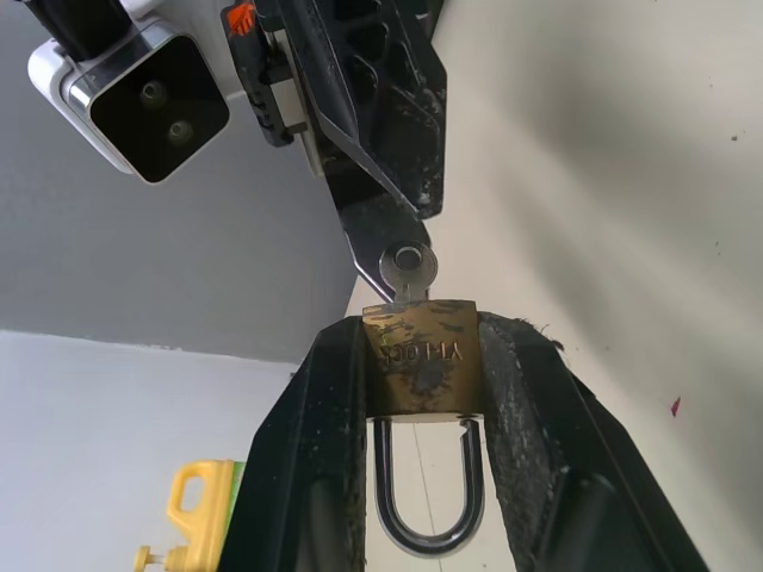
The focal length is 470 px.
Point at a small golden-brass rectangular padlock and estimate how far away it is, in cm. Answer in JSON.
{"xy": [425, 342], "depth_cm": 9.1}
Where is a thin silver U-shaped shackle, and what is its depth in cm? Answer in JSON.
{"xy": [422, 545], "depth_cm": 9.2}
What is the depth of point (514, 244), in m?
0.273
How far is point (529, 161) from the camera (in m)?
0.271
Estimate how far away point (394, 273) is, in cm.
11.9
